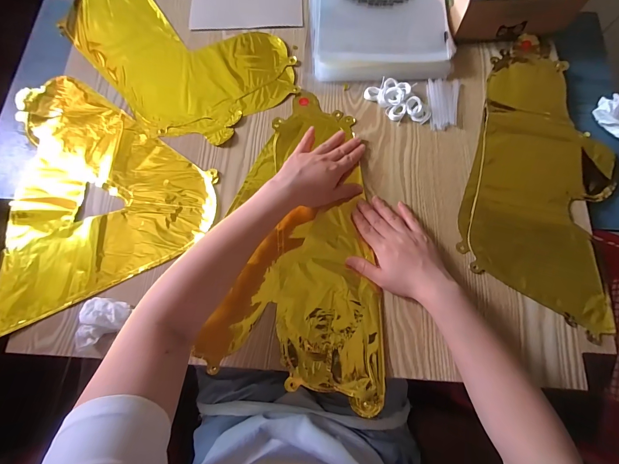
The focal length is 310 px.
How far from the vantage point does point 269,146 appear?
1.571ft

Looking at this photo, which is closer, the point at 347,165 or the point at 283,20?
the point at 347,165

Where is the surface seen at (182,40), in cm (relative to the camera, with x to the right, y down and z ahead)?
(-21.6, -32.8, 54.2)

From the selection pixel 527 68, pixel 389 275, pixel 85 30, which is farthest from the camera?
pixel 85 30

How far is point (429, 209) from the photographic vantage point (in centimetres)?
44.4

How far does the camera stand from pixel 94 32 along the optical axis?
1.828ft

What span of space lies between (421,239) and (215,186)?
29.9cm

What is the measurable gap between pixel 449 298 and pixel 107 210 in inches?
18.86

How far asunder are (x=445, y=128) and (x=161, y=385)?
486 mm

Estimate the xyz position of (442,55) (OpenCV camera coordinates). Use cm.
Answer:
(20.5, -27.2, 48.3)

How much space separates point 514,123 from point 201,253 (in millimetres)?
477

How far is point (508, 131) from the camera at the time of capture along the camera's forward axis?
0.46m

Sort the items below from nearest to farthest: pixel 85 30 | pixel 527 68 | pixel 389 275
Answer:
pixel 389 275 → pixel 527 68 → pixel 85 30

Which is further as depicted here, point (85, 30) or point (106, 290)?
point (85, 30)

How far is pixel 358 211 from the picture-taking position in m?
0.44

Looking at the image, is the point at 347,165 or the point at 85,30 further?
the point at 85,30

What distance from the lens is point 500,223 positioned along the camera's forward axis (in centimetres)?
42.6

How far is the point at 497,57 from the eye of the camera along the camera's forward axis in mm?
513

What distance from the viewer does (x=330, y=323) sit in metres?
0.40

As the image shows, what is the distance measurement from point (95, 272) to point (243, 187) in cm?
23.5

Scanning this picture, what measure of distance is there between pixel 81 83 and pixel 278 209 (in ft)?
1.38

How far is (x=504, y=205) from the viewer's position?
0.43 metres

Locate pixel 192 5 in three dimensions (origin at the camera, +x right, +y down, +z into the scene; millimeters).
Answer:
(-209, -405, 567)
